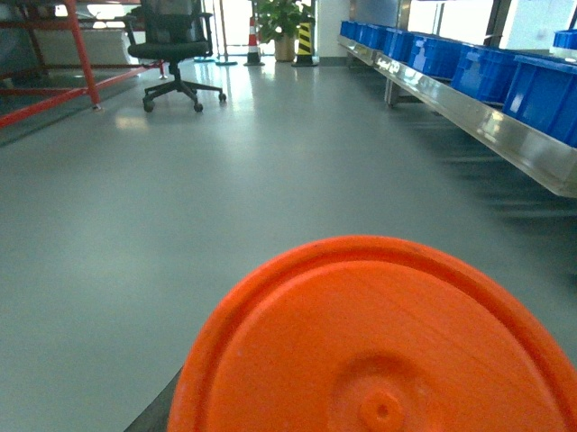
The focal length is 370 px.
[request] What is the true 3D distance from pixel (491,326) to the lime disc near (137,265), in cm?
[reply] I can't answer that: there isn't a lime disc in the photo.
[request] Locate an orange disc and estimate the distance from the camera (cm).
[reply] (379,346), 7.6 cm
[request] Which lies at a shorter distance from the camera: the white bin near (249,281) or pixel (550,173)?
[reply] I don't see any white bin in this image.
